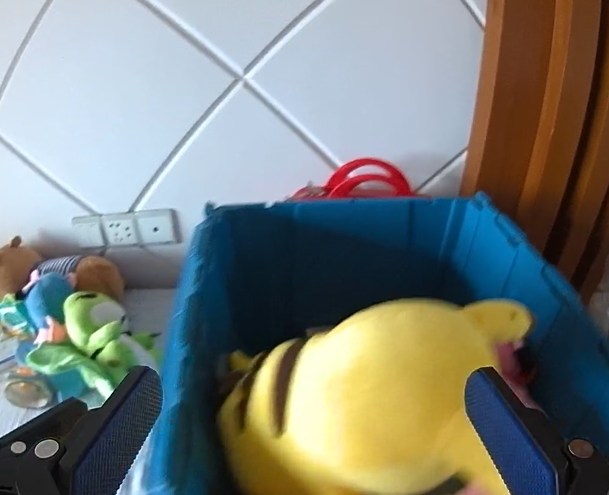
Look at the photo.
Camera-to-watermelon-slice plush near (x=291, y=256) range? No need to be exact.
not in view
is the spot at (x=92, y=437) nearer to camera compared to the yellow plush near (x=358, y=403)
yes
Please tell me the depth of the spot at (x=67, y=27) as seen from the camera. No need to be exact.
approx. 50 centimeters
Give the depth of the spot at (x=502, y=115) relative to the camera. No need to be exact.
approx. 56 centimeters
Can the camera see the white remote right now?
no
